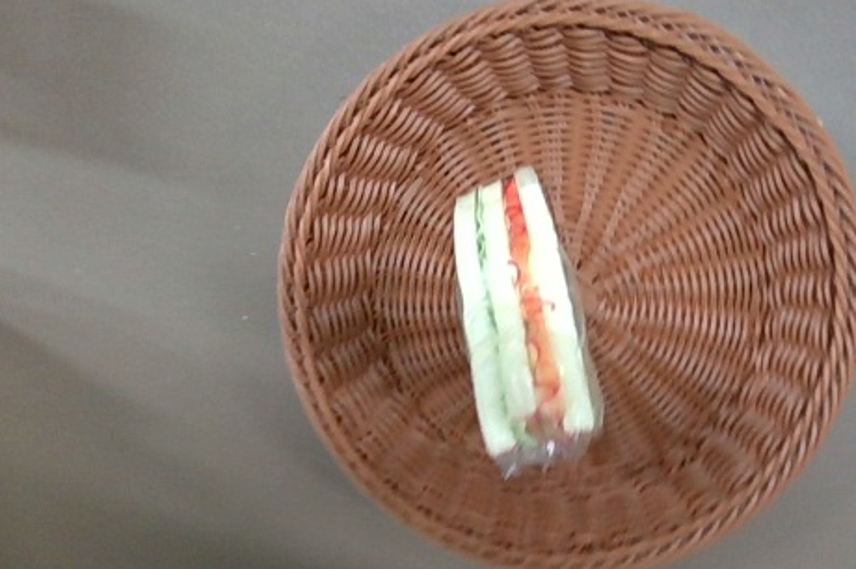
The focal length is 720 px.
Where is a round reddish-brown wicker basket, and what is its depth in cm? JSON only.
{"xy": [726, 238], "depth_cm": 38.6}
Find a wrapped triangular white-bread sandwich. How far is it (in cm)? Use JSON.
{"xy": [525, 330], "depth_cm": 31.9}
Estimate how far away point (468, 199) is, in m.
0.368
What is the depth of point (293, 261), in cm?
36.6
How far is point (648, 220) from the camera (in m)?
0.382
